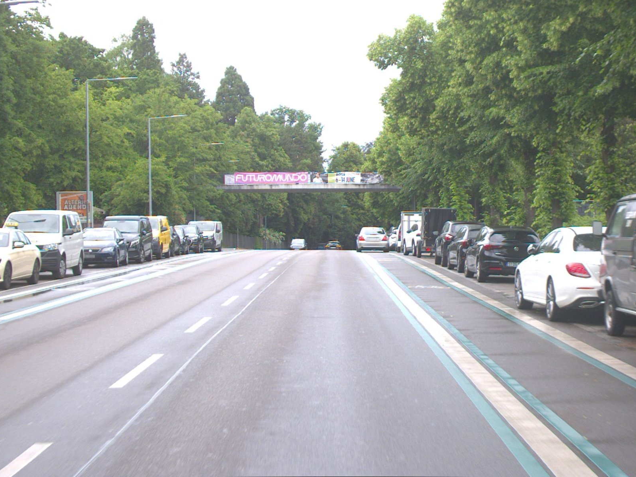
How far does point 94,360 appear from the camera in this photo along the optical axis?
14462 mm

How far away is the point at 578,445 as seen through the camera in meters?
9.04

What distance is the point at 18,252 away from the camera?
32856 millimetres

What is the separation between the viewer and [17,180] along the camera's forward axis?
63409mm

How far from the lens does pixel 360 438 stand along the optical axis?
9284mm

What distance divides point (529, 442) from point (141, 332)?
9.63 m

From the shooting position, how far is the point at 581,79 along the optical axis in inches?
1382

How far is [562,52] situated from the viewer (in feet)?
114

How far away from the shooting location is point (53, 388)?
40.0ft

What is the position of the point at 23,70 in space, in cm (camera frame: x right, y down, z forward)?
(-1300, -736, 6030)

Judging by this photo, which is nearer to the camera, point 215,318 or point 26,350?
point 26,350

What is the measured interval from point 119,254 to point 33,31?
899 inches

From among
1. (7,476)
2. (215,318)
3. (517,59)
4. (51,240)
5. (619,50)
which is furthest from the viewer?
(517,59)

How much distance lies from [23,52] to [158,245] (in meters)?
11.7

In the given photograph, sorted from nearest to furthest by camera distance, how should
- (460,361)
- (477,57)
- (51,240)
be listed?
(460,361)
(51,240)
(477,57)

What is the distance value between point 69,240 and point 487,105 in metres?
18.0

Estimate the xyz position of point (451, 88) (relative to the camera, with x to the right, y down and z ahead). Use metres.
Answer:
(5.60, -6.24, 56.94)

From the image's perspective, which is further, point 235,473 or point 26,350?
point 26,350

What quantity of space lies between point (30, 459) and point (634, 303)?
10945 millimetres

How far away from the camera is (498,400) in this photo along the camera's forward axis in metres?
11.3

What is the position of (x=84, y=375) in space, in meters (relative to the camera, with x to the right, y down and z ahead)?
(-2.24, 1.30, 13.11)

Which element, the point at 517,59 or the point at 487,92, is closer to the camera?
the point at 517,59

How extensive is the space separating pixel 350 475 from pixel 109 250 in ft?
136
